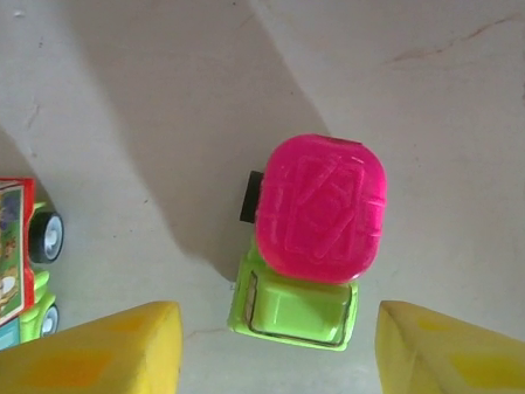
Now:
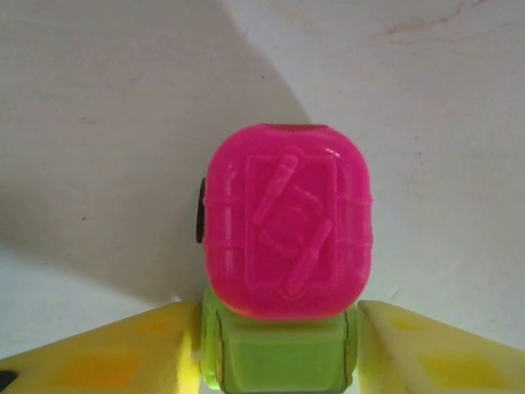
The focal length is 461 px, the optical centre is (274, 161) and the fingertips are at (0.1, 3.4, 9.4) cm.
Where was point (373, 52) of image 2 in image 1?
[381, 75]
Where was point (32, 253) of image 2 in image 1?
[104, 227]
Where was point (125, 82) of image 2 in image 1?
[182, 94]
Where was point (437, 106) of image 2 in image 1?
[433, 121]
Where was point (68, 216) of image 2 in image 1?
[134, 199]
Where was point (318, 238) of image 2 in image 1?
[342, 222]
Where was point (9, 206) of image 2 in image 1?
[89, 189]
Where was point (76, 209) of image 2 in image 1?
[140, 194]
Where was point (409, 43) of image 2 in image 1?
[411, 69]
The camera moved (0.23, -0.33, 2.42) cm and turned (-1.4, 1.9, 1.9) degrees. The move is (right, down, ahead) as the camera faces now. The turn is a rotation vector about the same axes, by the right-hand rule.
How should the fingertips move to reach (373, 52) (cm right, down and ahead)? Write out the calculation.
Same point in image 1: (381, 75)
Lens distortion: small
With the camera's turn undone = (381, 75) rotated by (1.4, -1.9, -1.9) degrees = (362, 61)
Disparity in x = 362 - 373 = -11 px
Pixels from centre = 362 - 274 = 88 px
Depth = (focal length * move right - pixels from centre * move ahead) / disparity = (461 * 0.23 - 88 * 2.42) / (-11) = (106.03 - 212.96) / (-11) = -106.93 / (-11) = 9.7 cm
Right of the camera = (x - centre x) * depth / focal length = (373 - 274) * 9.7 / 461 = 2.1 cm
Down from the camera = (y - centre y) * depth / focal length = (52 - 161) * 9.7 / 461 = -2.3 cm
Offset = (right, down, depth) - fingertips = (2.1, -2.3, 9.7) - (0.1, 3.4, 9.4) = (2.0, -5.7, 0.3) cm
Is that point where the fingertips would close? no
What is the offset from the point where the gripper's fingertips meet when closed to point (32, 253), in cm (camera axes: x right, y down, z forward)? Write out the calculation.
Same point in image 1: (104, 227)
Lens distortion: small
With the camera's turn undone = (104, 227) rotated by (1.4, -1.9, -1.9) degrees = (89, 222)
Disparity in x = 89 - 32 = 57 px
Pixels from centre = 89 - 274 = -185 px
Depth = (focal length * move right - pixels from centre * move ahead) / disparity = (461 * 0.23 - (-185) * 2.42) / 57 = (106.03 - (-447.7)) / 57 = 553.73 / 57 = 9.7 cm
Right of the camera = (x - centre x) * depth / focal length = (32 - 274) * 9.7 / 461 = -5.1 cm
Down from the camera = (y - centre y) * depth / focal length = (253 - 161) * 9.7 / 461 = 1.9 cm
Offset = (right, down, depth) - fingertips = (-5.1, 1.9, 9.7) - (0.1, 3.4, 9.4) = (-5.2, -1.5, 0.3) cm
Is that point where the fingertips would close? no
